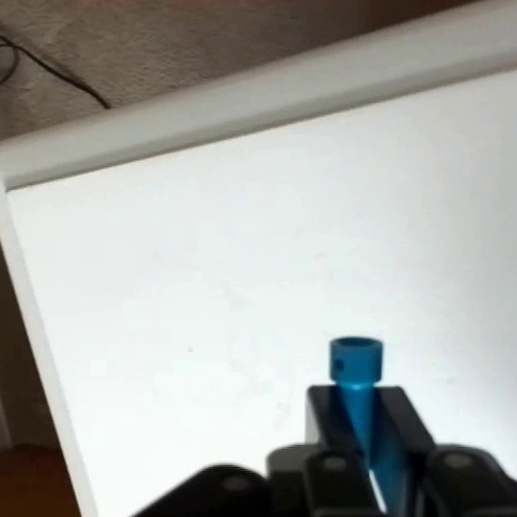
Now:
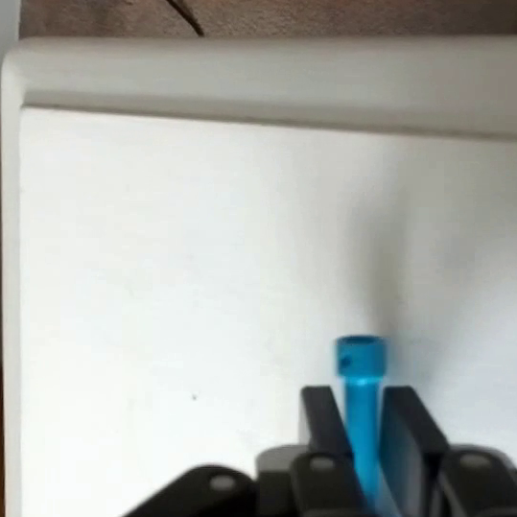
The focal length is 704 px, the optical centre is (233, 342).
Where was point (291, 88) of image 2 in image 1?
[190, 122]
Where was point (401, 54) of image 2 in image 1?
[251, 81]
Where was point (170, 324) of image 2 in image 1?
[159, 305]
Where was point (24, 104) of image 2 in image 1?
[7, 189]
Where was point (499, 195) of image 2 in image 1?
[336, 148]
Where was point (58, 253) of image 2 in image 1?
[64, 285]
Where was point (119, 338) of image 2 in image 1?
[126, 329]
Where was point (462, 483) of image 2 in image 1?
on the gripper
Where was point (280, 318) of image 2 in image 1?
[231, 273]
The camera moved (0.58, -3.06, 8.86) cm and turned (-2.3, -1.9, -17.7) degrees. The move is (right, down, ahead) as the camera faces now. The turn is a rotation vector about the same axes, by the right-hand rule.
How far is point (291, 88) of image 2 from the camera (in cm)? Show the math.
Same point in image 1: (190, 122)
Lens distortion: small
Without the rotation = (190, 122) rotated by (2.3, 1.9, 17.7) degrees = (287, 92)
Parallax in x = 287 - 291 = -4 px, too small to triangulate
Estimated depth ≈ 18.8 cm
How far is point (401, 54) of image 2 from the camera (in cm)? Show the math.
Same point in image 1: (251, 81)
Lens distortion: small
Without the rotation = (251, 81) rotated by (2.3, 1.9, 17.7) degrees = (359, 70)
Parallax in x = 359 - 401 = -42 px
Pixels from centre = 359 - 233 = 126 px
Depth = (focal length · move right - pixels from centre · move ahead) / parallax = (704 · 0.58 - 126 · 8.86) / (-42) = (408.32 - 1116.36) / (-42) = -708.04 / (-42) = 16.9 cm
